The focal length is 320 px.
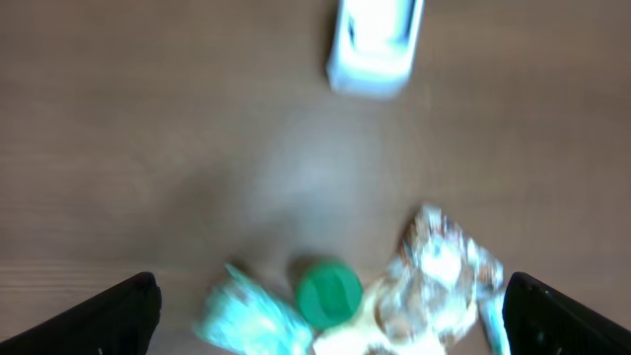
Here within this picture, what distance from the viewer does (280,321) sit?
35.3 cm

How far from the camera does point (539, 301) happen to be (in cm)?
7.7

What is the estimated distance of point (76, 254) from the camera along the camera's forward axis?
0.349 meters

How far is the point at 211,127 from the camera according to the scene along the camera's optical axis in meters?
0.385

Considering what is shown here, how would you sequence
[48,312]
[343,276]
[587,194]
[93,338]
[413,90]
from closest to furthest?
1. [93,338]
2. [343,276]
3. [48,312]
4. [413,90]
5. [587,194]

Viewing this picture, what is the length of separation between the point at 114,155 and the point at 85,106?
0.066m

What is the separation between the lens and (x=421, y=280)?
383mm

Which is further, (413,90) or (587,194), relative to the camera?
(587,194)

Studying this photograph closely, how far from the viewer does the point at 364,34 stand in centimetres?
35.3

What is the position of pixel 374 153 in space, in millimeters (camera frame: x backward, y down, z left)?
(-419, -33, -74)

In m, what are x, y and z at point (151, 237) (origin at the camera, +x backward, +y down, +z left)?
(-0.364, 0.067, 0.189)

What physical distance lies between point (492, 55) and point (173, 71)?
44.0cm

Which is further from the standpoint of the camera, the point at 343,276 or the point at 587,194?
the point at 587,194

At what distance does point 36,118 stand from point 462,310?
0.557 metres

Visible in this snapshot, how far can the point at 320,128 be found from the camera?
16.09 inches

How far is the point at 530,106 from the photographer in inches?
18.45

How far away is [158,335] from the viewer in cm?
35.6

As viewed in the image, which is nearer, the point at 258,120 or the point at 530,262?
the point at 258,120

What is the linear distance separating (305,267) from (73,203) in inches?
10.69

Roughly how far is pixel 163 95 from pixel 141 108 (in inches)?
1.16

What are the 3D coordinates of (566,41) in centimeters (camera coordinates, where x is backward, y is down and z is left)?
(-48.9, -21.2, -38.5)

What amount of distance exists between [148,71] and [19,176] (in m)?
0.179

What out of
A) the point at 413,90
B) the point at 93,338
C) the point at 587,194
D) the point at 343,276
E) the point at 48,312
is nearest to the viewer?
the point at 93,338
